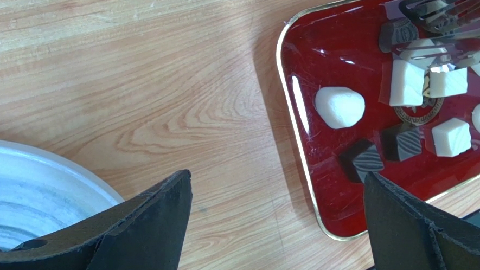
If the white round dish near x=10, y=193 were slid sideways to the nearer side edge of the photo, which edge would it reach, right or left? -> left
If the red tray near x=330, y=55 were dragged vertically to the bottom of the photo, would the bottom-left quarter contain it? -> no
